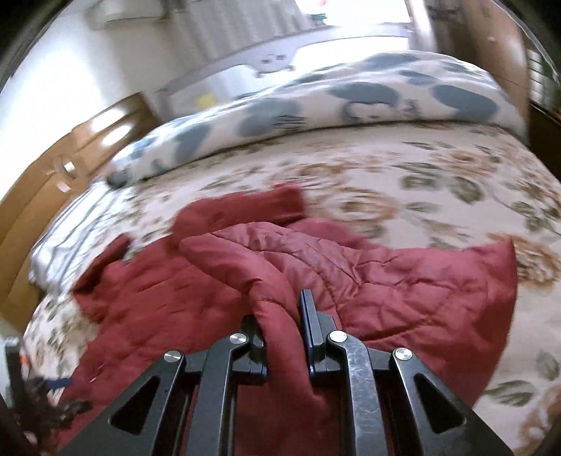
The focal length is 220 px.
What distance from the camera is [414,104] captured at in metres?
0.484

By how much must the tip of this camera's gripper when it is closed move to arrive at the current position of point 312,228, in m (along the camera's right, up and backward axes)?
(0.036, 0.052, -0.154)

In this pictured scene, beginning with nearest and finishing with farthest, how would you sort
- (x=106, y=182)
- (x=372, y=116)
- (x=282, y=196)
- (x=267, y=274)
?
(x=267, y=274)
(x=282, y=196)
(x=372, y=116)
(x=106, y=182)

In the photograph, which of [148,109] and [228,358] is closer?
[228,358]

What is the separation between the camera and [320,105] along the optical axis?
0.574 m

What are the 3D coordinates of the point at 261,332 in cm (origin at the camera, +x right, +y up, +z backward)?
(-1.0, -3.8, -8.5)

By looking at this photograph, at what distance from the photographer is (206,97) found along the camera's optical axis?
1.226 m

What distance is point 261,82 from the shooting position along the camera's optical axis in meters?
1.122

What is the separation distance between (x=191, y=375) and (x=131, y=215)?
810mm

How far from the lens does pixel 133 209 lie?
696mm

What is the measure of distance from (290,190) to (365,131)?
1.334 feet

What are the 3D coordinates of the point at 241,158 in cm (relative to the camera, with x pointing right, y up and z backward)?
(-14.0, 26.7, -65.3)

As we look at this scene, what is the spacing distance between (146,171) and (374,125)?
994 millimetres

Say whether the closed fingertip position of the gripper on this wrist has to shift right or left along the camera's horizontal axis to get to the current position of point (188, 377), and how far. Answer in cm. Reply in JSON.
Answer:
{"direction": "left", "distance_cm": 3.6}

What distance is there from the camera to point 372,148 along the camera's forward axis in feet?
1.514

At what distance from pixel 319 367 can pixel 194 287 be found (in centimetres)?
25.1

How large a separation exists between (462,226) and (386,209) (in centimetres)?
13.3

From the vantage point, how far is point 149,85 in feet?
3.774

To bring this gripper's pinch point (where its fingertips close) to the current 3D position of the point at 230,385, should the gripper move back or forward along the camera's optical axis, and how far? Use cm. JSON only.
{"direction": "back", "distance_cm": 7.4}

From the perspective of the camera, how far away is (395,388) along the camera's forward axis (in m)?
0.053

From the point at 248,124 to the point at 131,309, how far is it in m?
0.645

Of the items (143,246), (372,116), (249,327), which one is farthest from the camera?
(372,116)

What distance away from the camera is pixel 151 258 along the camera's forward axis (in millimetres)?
349

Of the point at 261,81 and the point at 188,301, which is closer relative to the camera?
the point at 188,301

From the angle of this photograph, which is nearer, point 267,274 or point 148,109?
point 267,274

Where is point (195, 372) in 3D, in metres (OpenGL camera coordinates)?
(-0.032, -0.047, -0.062)

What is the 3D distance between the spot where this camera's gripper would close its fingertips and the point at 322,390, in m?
0.065
